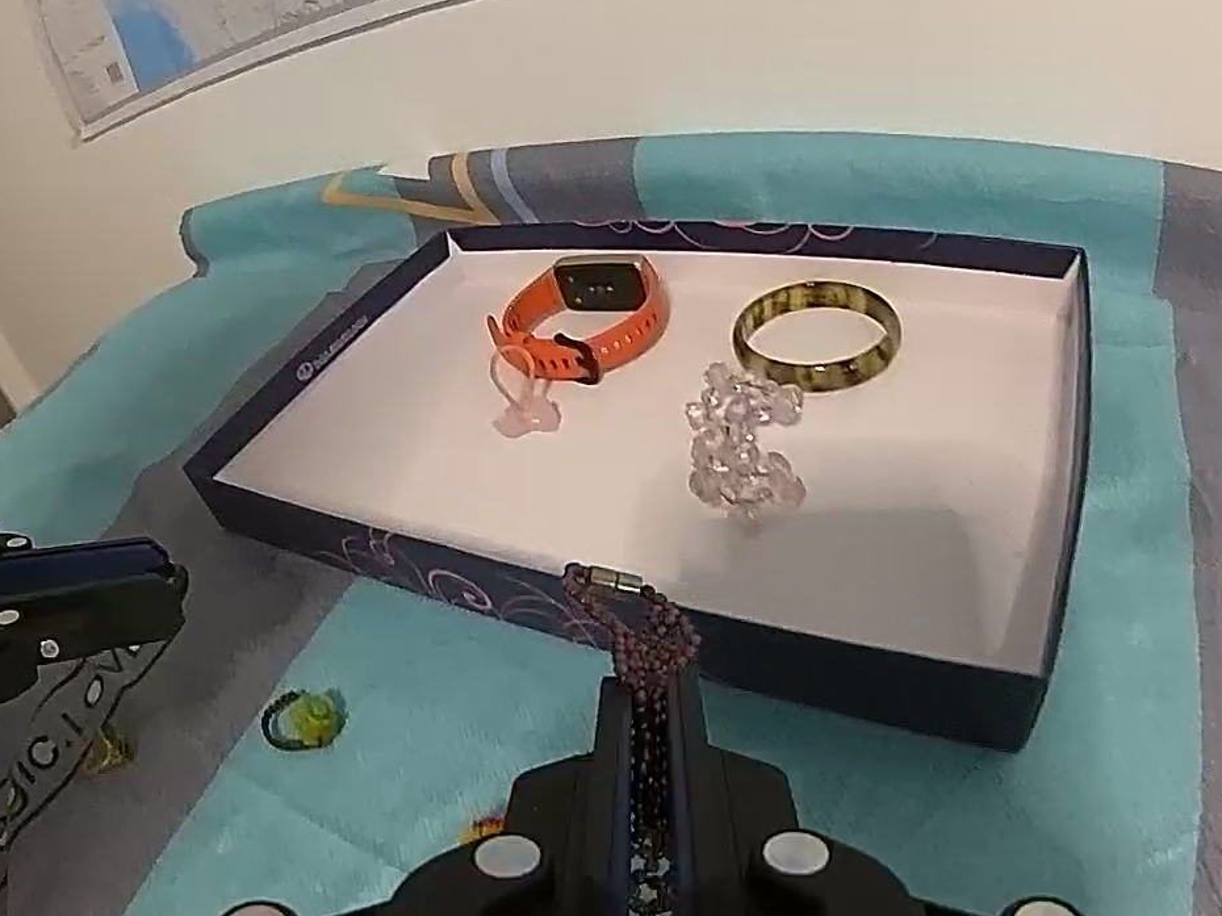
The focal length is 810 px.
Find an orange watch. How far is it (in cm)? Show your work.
Location: (581, 283)
Endpoints: (517, 367), (653, 268)
Size in pixels = sqrt((653 - 517)^2 + (367 - 268)^2) = 168 px
Actual size: about 6.8 cm
Depth = focal length * actual size / size in pixels = 810 * 6.8 / 168 = 32.8 cm
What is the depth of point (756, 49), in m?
0.33
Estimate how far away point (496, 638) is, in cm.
22.6
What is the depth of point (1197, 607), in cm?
17.5
